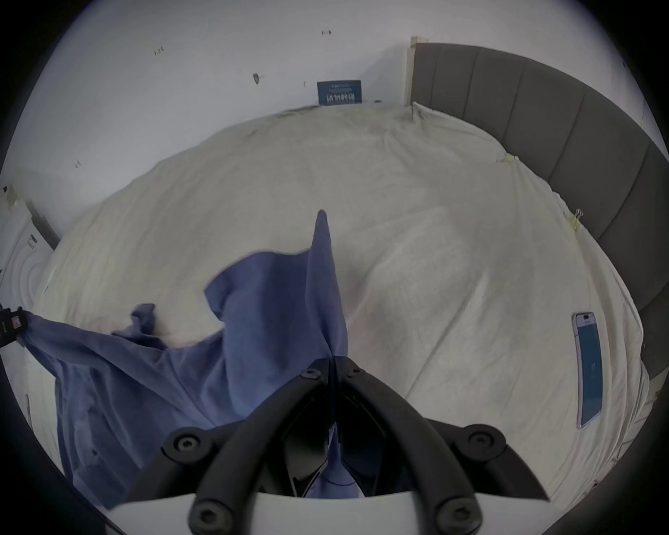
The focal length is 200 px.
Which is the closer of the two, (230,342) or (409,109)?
(230,342)

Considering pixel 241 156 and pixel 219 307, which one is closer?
pixel 219 307

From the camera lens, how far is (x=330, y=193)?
257 millimetres

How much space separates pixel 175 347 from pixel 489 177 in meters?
0.500

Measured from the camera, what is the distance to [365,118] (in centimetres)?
45.2

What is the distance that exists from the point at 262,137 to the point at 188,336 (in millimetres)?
488

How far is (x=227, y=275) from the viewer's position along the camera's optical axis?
16.9 cm

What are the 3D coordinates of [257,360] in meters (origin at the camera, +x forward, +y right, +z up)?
(0.132, -0.056, -0.067)

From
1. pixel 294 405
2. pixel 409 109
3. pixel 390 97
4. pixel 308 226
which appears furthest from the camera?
pixel 390 97

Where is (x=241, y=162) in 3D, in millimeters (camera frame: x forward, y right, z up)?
(351, -188, 213)

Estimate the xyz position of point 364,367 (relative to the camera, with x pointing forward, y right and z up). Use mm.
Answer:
(143, 23, -76)

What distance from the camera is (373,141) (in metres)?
0.346

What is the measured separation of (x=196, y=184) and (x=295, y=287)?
1.139ft

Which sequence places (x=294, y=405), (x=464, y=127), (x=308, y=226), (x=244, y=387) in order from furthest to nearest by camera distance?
(x=464, y=127) > (x=308, y=226) > (x=244, y=387) > (x=294, y=405)

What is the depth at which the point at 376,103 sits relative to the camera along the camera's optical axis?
580 millimetres

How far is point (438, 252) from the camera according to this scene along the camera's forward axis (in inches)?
7.56

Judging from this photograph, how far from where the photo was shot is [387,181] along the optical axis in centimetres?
26.4

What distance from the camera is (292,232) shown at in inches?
8.72

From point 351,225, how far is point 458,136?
1.330 feet

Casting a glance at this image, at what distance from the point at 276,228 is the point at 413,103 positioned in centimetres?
61.8

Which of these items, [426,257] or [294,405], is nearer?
[294,405]

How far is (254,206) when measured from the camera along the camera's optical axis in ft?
0.838

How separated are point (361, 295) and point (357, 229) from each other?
0.078 m
